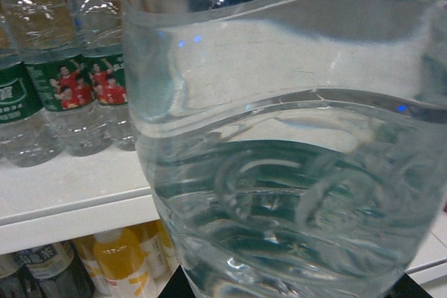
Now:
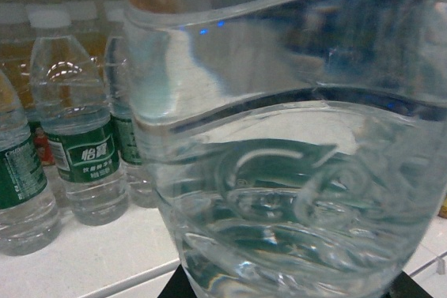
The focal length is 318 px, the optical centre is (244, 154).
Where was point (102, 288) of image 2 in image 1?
out of view
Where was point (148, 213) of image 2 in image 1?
[72, 160]
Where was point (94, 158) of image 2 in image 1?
[0, 100]
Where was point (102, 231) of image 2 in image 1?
[24, 172]
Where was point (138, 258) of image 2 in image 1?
[32, 197]
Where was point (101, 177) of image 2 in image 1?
[13, 120]
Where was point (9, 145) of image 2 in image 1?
out of view
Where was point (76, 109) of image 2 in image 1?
out of view
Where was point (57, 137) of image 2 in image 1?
out of view
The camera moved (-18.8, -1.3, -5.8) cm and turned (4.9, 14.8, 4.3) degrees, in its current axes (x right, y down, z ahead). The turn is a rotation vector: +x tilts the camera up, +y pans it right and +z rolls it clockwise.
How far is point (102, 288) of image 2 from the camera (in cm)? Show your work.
In image 1: out of view, so can't triangulate
Depth ≈ 28.3 cm
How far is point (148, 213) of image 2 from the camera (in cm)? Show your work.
In image 1: (72, 160)
Lens distortion: small
Corrected for the turn = (72, 160) rotated by (-4.9, -14.8, -4.3) degrees = (-54, 211)
Parallax in x = -54 - 148 = -202 px
Pixels from centre = -54 - 244 = -298 px
Depth = (focal length · move right - pixels from centre · move ahead) / parallax = (318 · (-18.8) - (-298) · (-5.8)) / (-202) = (-5978.4 - 1728.4) / (-202) = -7706.8 / (-202) = 38.2 cm
